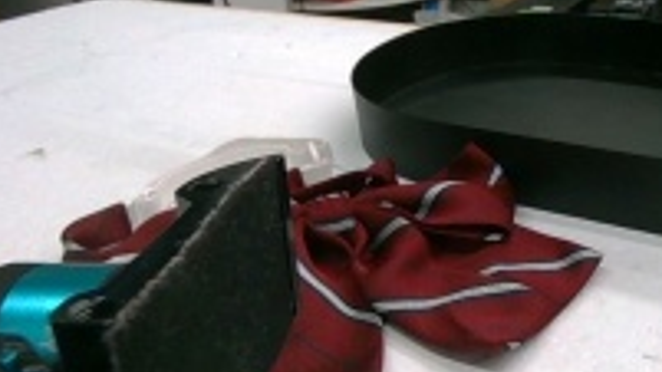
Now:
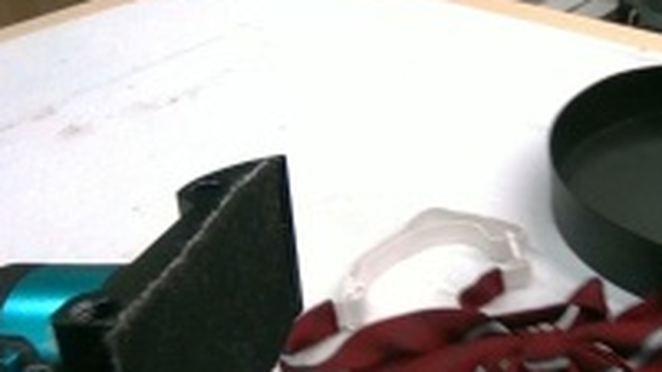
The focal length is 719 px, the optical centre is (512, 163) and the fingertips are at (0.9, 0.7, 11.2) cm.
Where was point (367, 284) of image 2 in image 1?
[161, 190]
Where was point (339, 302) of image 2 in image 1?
[132, 204]
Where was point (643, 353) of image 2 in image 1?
[424, 205]
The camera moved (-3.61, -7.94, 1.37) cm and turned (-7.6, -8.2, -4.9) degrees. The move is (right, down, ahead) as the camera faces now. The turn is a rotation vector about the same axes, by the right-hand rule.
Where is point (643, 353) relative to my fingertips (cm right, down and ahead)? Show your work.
In image 1: (424, 205)
Lens distortion: small
Corrected for the turn = (424, 205) rotated by (7.6, 8.2, 4.9) degrees = (528, 106)
Shift in y = 106 - 353 = -247 px
Pixels from centre = 106 - 163 = -57 px
Depth = (focal length · move down - pixels from centre · move ahead) / shift = (719 · (-7.94) - (-57) · 1.37) / (-247) = (-5708.86 - (-78.09)) / (-247) = -5630.77 / (-247) = 22.8 cm
Right of the camera = (x - centre x) · depth / focal length = (643 - 512) · 22.8 / 719 = 4.2 cm
Down from the camera = (y - centre y) · depth / focal length = (353 - 163) · 22.8 / 719 = 6.0 cm
From the fingertips = (right, down, depth) - fingertips = (4.2, 6.0, 22.8) - (0.9, 0.7, 11.2) = (3.3, 5.3, 11.6) cm
Between the fingers? no
